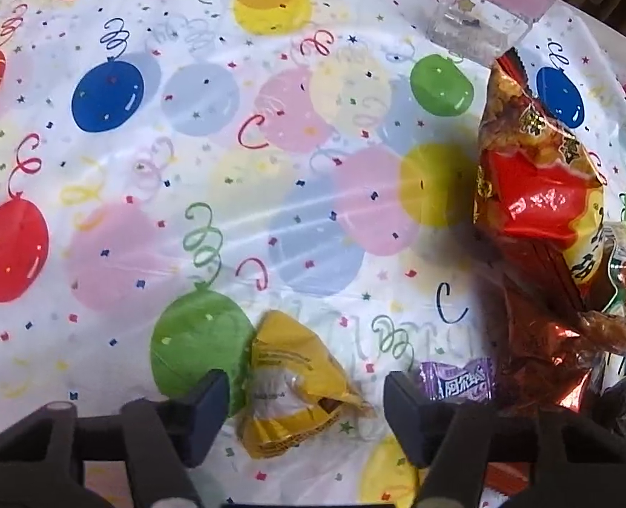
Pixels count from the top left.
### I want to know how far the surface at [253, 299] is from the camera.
185mm.

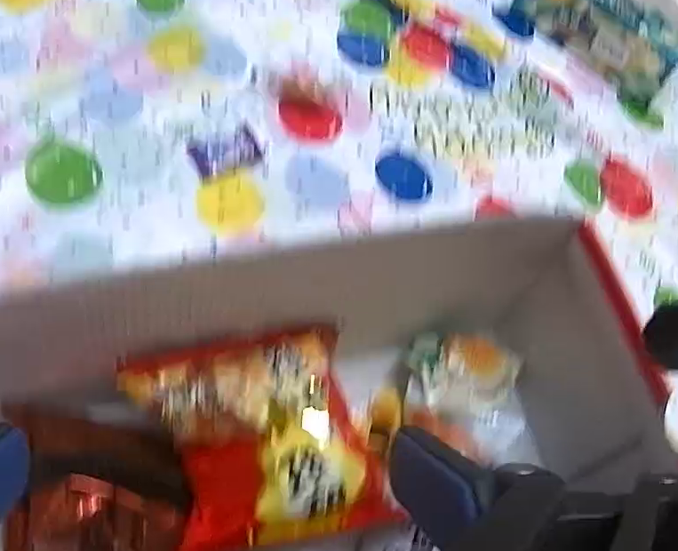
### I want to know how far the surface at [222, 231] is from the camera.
369mm.

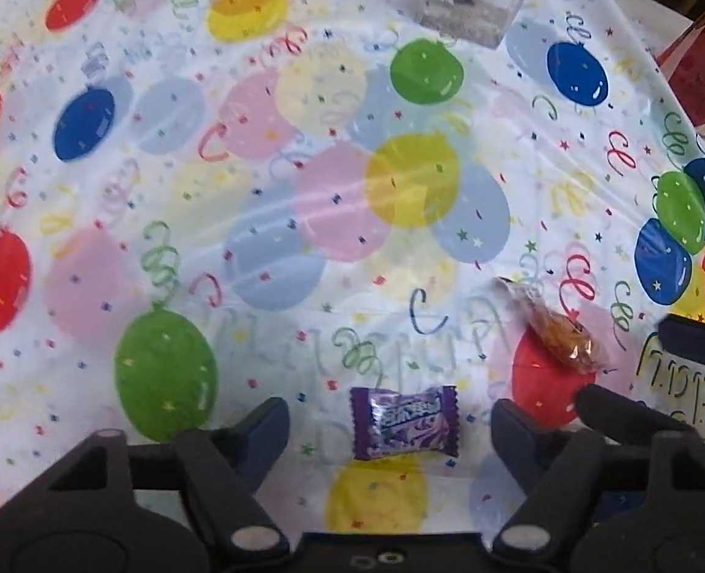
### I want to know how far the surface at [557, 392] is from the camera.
184mm.

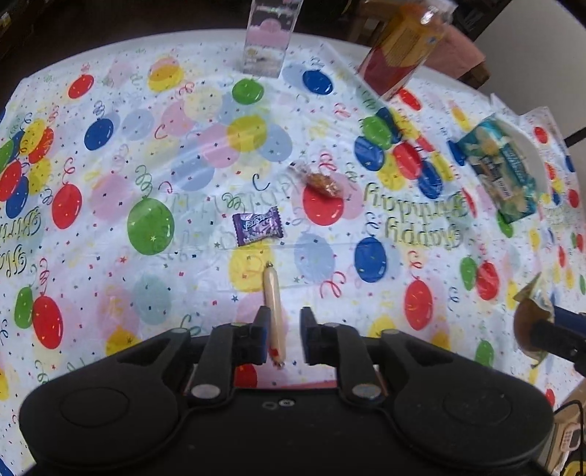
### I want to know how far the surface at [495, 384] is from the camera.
49mm.

